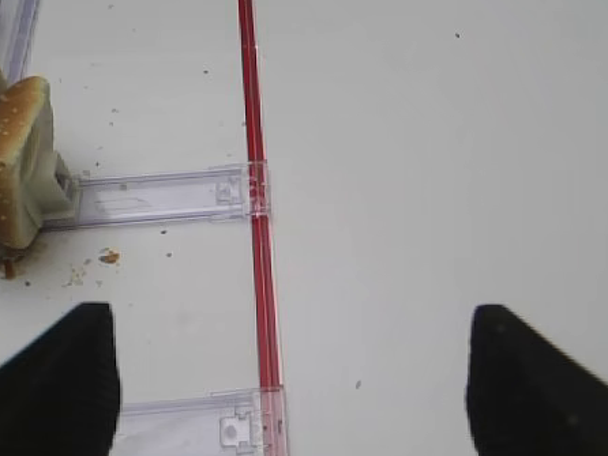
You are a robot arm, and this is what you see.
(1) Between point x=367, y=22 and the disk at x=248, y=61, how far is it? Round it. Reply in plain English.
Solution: This photo doesn't show any disk.
